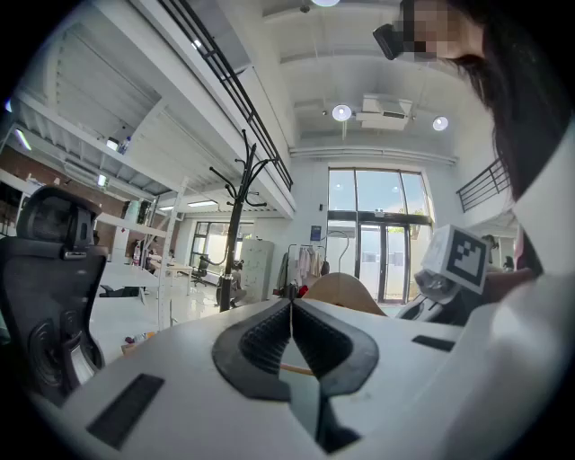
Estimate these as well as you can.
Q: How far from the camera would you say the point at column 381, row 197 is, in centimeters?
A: Around 400.3 centimeters.
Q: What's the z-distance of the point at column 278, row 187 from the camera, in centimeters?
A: Roughly 314.8 centimeters.
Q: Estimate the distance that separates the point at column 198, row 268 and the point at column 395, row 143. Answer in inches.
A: Estimated: 340.0 inches.
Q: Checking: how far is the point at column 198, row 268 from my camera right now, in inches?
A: Roughly 180.4 inches from the viewpoint.
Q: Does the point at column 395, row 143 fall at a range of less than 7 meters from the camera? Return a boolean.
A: true
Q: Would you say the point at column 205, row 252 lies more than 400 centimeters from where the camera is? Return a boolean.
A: true
